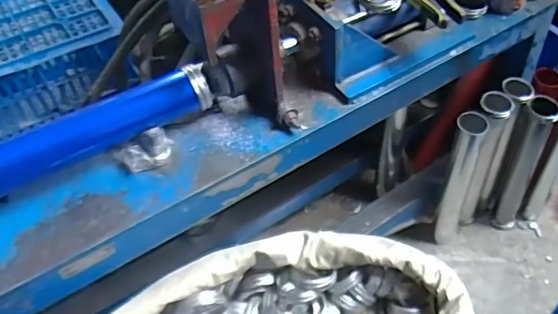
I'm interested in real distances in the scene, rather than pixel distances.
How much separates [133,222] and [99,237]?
0.034m

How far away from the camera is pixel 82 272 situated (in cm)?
60.3

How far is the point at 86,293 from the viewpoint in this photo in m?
0.938

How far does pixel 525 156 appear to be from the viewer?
0.953 m

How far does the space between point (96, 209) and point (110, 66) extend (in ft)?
1.192

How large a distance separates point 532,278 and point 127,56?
34.35 inches

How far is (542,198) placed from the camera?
1.048 m

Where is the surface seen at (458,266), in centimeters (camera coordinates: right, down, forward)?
(37.2, 22.8, 105.2)

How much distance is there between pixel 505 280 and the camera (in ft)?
3.350

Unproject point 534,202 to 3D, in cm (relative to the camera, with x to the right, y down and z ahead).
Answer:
(55.3, 10.1, 105.9)

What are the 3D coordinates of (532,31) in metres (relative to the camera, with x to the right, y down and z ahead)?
(0.435, -0.215, 0.818)

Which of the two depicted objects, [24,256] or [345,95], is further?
[345,95]

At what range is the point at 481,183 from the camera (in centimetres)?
102.4

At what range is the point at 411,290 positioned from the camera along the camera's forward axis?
68.8 cm

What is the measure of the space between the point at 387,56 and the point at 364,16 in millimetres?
74

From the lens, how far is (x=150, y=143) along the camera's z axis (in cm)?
62.5

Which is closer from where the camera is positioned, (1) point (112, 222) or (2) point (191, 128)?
(1) point (112, 222)

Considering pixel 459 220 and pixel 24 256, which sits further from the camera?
pixel 459 220

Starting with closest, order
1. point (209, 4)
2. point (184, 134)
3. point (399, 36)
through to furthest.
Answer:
point (209, 4) → point (184, 134) → point (399, 36)

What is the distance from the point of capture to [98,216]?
0.603m

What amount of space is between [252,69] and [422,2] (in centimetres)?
24.3

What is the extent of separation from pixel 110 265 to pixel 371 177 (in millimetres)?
674

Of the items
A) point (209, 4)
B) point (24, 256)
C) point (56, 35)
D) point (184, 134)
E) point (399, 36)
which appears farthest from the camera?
point (56, 35)
